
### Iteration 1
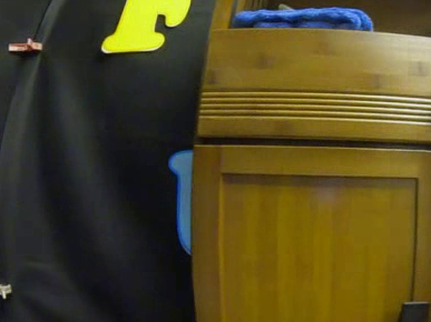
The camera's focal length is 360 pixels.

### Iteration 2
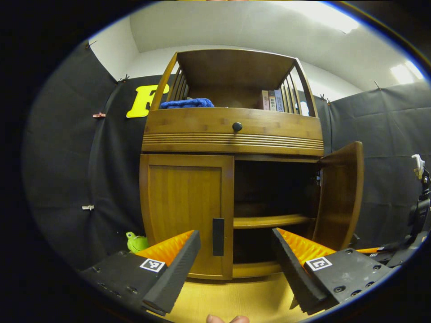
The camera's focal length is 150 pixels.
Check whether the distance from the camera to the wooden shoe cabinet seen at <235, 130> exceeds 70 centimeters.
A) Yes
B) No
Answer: B
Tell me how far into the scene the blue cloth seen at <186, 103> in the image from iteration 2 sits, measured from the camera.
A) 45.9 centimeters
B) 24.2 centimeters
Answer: A
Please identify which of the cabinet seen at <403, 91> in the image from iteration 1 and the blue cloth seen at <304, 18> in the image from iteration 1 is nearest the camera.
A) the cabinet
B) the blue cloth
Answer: A
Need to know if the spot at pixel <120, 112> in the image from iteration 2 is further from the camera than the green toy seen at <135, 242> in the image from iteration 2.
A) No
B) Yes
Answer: B
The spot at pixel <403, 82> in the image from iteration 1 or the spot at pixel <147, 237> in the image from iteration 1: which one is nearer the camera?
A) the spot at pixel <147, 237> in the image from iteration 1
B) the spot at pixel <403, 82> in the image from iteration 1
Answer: B
